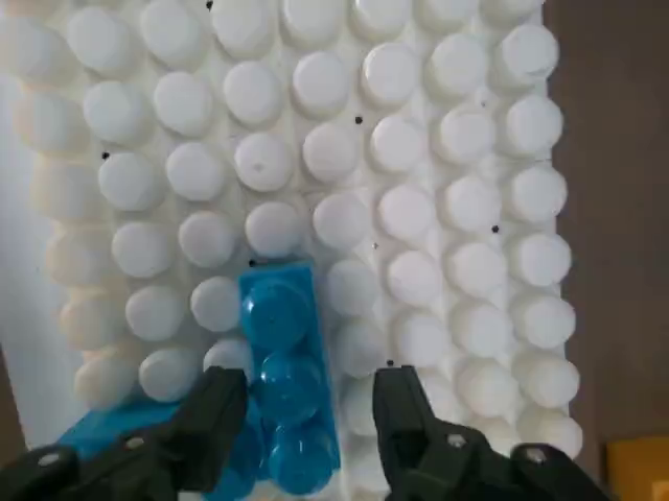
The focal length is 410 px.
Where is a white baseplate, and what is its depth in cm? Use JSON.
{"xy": [368, 138], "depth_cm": 19.3}
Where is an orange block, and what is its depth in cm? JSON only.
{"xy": [638, 463], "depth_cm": 22.9}
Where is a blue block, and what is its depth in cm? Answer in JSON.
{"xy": [279, 310], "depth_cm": 15.2}
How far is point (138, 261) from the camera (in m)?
0.19
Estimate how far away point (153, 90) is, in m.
0.18
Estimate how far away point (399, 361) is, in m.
0.20
